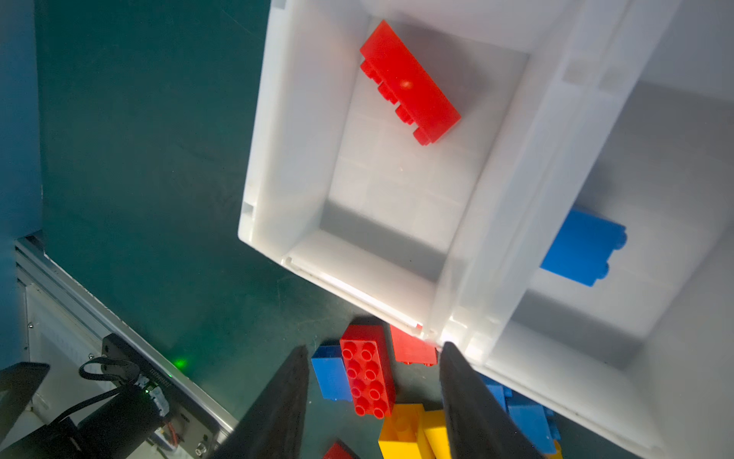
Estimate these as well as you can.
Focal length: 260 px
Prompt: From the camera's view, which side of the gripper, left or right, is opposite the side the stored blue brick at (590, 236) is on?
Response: Left.

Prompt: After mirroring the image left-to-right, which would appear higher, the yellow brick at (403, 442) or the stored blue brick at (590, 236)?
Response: The stored blue brick.

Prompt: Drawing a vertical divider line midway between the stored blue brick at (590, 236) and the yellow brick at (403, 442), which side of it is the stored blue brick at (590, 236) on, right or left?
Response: Right.

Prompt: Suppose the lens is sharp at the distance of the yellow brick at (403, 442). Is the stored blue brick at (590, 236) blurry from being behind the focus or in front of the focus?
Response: In front of the focus.

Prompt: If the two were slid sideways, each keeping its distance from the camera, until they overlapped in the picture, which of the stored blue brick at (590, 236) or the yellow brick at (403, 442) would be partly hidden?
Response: The yellow brick.

